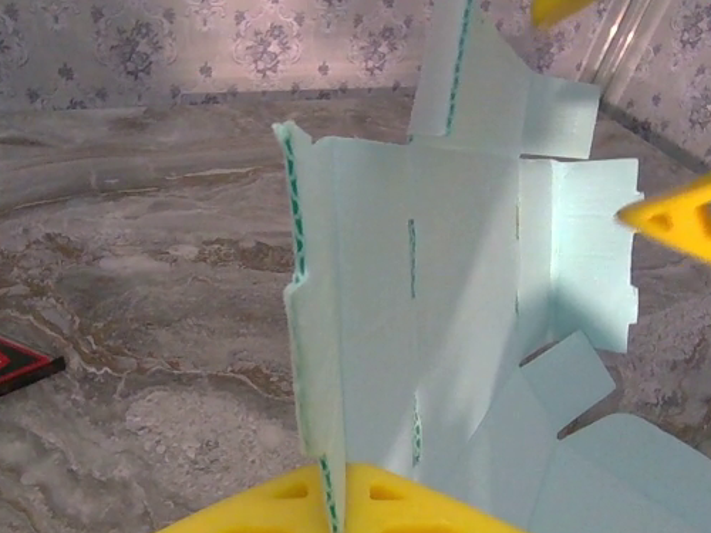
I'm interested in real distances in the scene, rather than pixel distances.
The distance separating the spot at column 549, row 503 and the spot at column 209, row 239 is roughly 9 in.
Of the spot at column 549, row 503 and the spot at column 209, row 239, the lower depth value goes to the spot at column 549, row 503.
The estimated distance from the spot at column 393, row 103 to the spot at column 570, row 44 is 11 in.
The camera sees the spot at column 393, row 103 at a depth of 22 in.
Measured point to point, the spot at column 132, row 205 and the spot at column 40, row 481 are 8 in apart.
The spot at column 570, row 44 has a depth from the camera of 27 in.
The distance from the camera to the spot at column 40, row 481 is 8 in.
